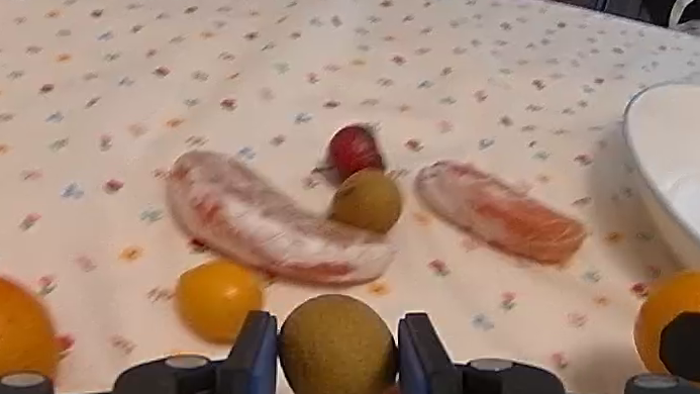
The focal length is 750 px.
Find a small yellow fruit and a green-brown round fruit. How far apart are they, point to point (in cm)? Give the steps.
Small yellow fruit: at (217, 296), depth ≈ 22.6 cm
Green-brown round fruit: at (335, 341), depth ≈ 13.8 cm
Difference across the image ≈ 3.8 cm
Depth difference = 22.6 - 13.8 = 8.8 cm
Straight-line distance = √(difference across the image² + depth difference²) = √(3.8² + 8.8²) = 9.6 cm
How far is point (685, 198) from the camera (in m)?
0.344
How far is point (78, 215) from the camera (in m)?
0.260
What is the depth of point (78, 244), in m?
0.248
